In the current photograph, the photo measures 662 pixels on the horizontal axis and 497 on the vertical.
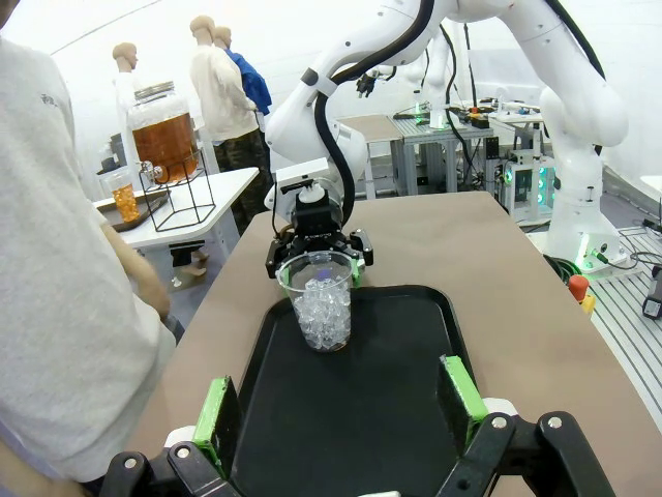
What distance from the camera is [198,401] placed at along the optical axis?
419mm

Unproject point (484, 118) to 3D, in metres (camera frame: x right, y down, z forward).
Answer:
(0.973, -0.875, 2.166)

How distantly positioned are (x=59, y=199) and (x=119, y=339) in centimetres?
20.5

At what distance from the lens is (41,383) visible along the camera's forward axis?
32.5 centimetres

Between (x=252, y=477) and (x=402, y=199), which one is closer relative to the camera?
(x=252, y=477)

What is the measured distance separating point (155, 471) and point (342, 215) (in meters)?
0.518

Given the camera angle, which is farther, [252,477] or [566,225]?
[566,225]

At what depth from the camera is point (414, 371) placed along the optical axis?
0.415 meters

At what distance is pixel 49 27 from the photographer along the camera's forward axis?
9.453 feet

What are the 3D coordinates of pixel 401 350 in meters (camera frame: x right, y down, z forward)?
(0.085, 0.118, 0.450)

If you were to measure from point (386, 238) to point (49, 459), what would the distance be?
0.679 meters

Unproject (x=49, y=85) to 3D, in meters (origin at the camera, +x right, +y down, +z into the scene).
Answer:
(-0.375, -0.225, 0.356)

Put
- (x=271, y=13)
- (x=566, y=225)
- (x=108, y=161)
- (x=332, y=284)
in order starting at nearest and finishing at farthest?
(x=332, y=284)
(x=566, y=225)
(x=271, y=13)
(x=108, y=161)

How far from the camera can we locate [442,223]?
745mm

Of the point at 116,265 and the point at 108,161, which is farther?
the point at 108,161

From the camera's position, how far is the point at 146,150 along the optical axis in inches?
32.33

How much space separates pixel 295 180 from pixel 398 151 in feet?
7.128

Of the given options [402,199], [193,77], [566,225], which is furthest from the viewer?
[193,77]

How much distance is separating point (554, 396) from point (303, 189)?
434 mm

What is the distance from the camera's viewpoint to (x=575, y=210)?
666 mm

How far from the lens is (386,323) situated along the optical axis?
1.637 feet

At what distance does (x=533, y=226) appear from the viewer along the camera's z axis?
7.924ft

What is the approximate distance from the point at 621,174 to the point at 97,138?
5.234 meters
